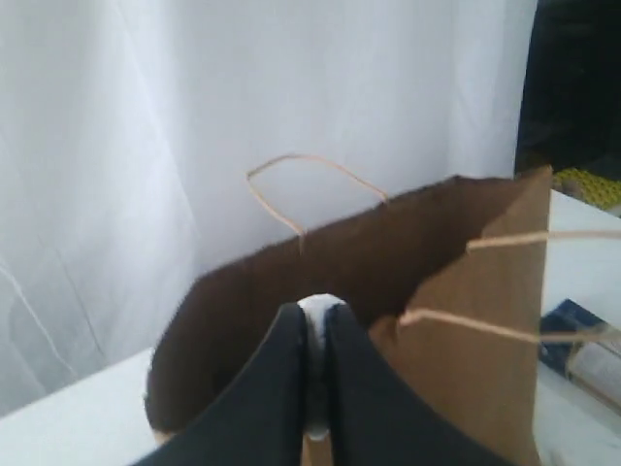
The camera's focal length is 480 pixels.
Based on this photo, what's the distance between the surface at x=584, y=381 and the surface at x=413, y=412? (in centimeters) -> approx 49.1 cm
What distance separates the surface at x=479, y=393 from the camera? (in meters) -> Roughly 0.286 m from the viewpoint.
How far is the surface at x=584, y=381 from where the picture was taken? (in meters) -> About 0.471 m from the camera.
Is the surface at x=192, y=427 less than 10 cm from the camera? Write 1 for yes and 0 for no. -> 1
